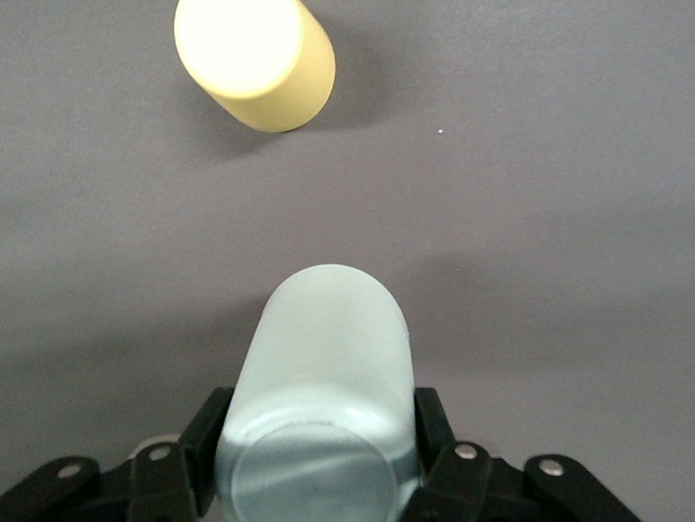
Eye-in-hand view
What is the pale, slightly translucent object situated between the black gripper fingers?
It appears to be a pale green cup.
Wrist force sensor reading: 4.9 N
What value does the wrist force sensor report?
4.9 N
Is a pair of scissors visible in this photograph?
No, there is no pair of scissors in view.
Could you check if the spot at (76, 142) is closer to the camera than 0.1 meters? Yes or no?
No
does the pale green cup at (319, 416) exceed 0.06 meters in distance from the camera
Yes or no?
Yes
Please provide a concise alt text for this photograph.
A pale green cup sits between black gripper fingers, with a yellow cup nearby on a grey surface.
